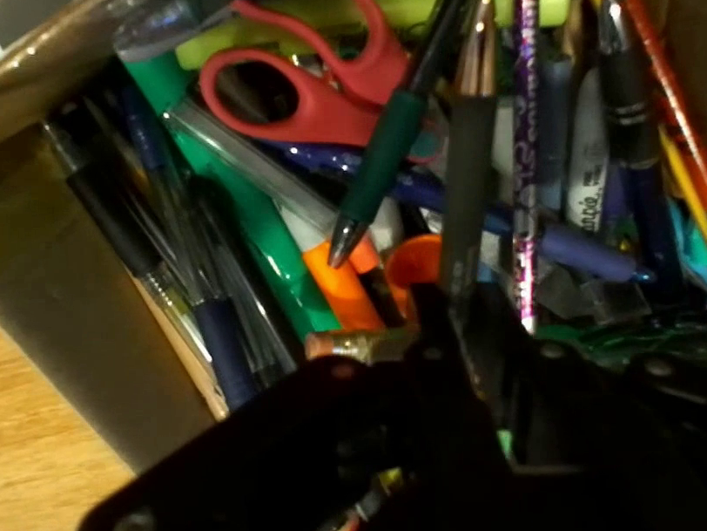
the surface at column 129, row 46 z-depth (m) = 0.162
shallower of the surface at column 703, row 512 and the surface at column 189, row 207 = surface at column 703, row 512
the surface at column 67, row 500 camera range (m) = 0.988
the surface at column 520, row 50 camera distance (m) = 0.178
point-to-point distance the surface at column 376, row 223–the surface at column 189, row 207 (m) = 0.061
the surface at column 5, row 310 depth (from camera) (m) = 0.170
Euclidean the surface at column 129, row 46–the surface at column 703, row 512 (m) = 0.156
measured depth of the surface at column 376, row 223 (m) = 0.210
